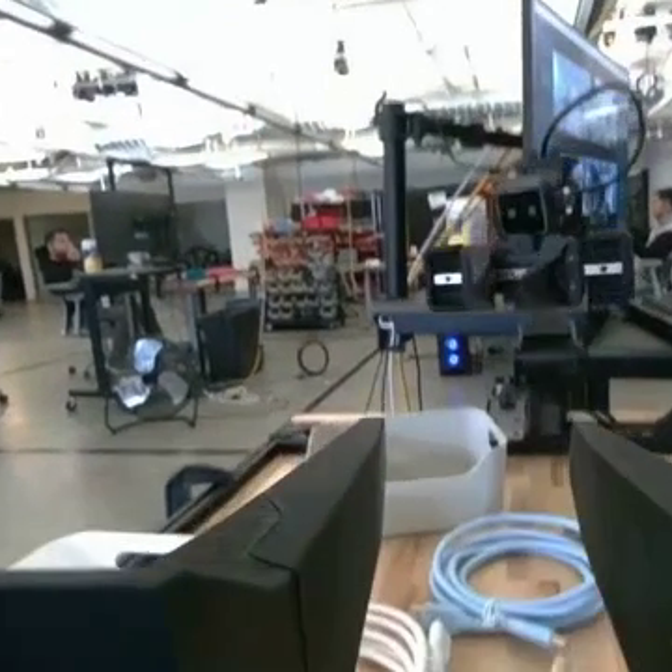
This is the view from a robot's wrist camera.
Expressed in the hand's own frame, the displacement to the blue coil at (512, 568) is 6.3 centimetres right, 29.6 centimetres down and 31.7 centimetres forward.
